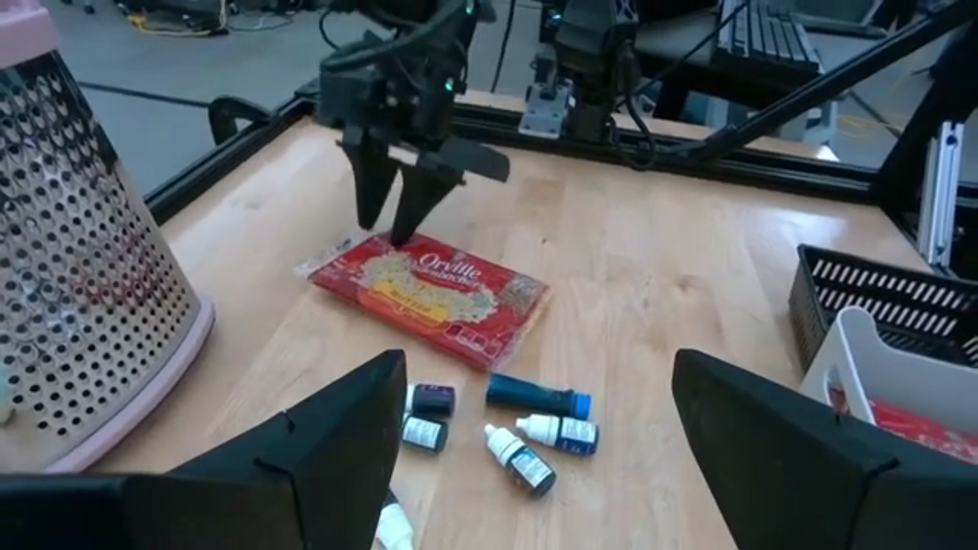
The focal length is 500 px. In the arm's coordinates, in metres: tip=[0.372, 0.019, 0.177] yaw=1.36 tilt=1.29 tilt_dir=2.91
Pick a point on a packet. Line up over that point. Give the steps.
Packet: at (428, 287)
Where the gripper would land: below the picture
Error right in the picture ≈ -0.047 m
Error up in the picture ≈ 0.223 m
Picture right, in the arm's axes = (cos(yaw), sin(yaw)) = (cos(1.36), sin(1.36)) = (0.209, 0.978)
Picture up, in the arm's axes = (-sin(yaw), cos(yaw)) = (-0.978, 0.209)
Move = error right · picture right + error up · picture up = -0.047 · (0.209, 0.978) + 0.223 · (-0.978, 0.209) = (-0.228, 0.001) m
Goal = tip + move = (0.372, 0.019) + (-0.228, 0.001) = (0.144, 0.020) m
Length of the move = √((-0.228)² + 0.001²) = 0.228 m
Lined up before the move (within 0.02 m)? 0.228 ≥ 0.02, so no
